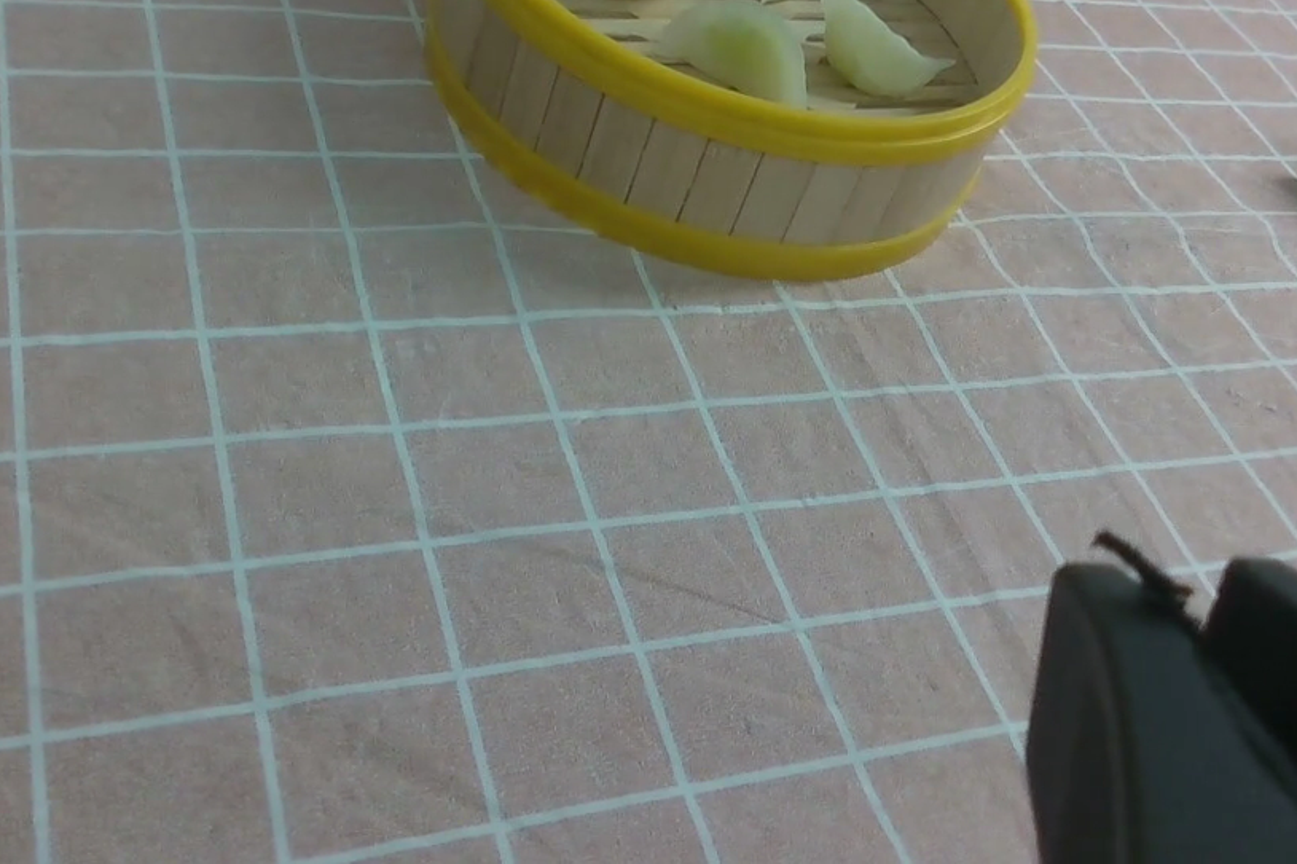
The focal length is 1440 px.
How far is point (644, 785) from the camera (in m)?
0.349
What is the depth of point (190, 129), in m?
0.474
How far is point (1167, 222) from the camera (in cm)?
62.3
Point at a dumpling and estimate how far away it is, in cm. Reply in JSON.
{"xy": [869, 53], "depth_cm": 55.3}
